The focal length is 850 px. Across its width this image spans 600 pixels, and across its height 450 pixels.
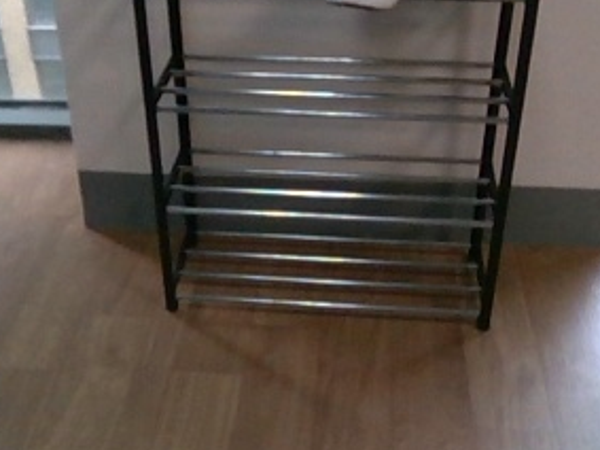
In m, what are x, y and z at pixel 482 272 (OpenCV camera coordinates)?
(0.281, 0.074, 1.314)

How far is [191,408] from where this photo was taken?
1086mm

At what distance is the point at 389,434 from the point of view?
3.451 feet

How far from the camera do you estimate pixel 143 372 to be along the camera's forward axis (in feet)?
3.744

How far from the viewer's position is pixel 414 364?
1159 millimetres

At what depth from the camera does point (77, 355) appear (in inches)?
45.84

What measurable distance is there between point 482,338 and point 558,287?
0.608 feet

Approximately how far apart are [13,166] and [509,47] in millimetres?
950

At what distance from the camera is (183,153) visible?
135.6cm

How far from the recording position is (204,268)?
1.335 metres

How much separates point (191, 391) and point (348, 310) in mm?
266

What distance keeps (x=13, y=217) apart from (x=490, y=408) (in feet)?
2.838

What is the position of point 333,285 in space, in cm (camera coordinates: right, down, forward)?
(5.1, 9.2, 128.5)

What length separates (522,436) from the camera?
3.457 ft

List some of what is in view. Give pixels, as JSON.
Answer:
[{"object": "rack", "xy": [327, 192]}]
